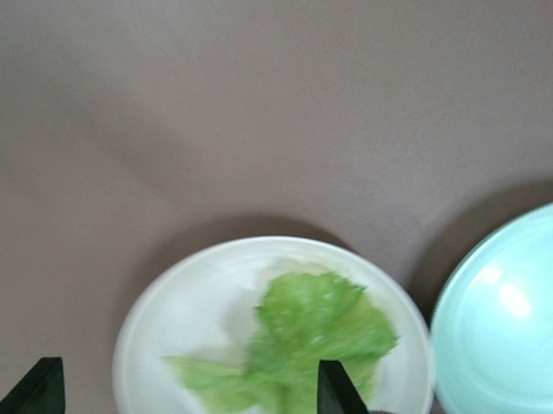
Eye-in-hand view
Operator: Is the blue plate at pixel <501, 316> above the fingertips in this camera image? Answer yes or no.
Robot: yes
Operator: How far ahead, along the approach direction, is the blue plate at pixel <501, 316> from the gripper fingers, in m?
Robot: 0.14 m
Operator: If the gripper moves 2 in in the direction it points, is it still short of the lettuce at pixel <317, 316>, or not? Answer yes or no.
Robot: yes
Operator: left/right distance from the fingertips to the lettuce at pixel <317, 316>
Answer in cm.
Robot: 8 cm to the right
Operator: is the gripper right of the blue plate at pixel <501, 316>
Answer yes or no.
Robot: no
